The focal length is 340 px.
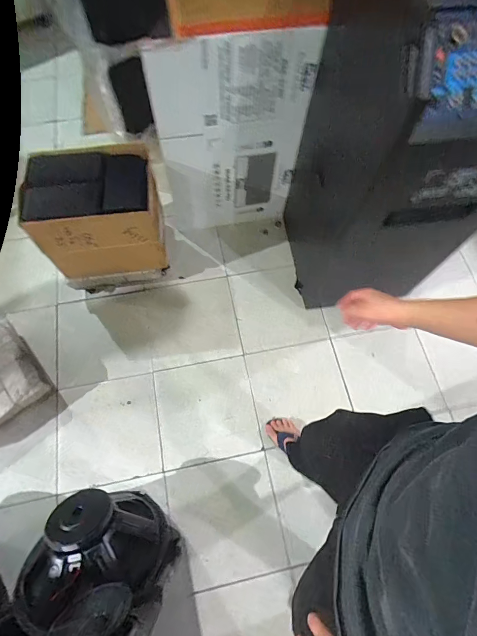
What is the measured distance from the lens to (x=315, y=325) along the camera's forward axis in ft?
5.285

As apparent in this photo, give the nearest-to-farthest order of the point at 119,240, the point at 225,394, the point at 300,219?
the point at 119,240, the point at 225,394, the point at 300,219

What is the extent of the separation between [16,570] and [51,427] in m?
0.487

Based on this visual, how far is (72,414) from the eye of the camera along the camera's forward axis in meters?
1.404

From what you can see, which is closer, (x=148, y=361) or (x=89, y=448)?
(x=89, y=448)

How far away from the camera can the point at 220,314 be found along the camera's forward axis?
161.7cm

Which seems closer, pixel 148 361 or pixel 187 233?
pixel 148 361

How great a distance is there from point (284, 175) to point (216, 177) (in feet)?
0.996

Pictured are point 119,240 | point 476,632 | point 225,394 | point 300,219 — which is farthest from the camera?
point 300,219

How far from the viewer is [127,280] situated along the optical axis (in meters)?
1.551

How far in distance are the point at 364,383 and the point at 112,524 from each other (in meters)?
1.132

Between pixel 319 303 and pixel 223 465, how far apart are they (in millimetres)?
850

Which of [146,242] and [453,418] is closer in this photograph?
[146,242]

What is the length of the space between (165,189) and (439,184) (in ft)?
3.619

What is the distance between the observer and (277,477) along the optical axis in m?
1.367

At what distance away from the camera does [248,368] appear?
5.061ft

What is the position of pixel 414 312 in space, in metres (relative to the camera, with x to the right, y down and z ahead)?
(0.280, -0.009, 0.548)

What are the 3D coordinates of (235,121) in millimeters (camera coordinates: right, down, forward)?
(-10, -700, 1222)

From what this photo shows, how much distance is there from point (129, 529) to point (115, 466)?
1.083 feet

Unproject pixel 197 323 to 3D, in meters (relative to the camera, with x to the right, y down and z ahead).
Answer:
(-0.192, 0.024, 1.601)

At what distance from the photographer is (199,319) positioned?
1608 mm

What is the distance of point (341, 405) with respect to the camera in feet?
4.920

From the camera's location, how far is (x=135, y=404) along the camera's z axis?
145.5 centimetres
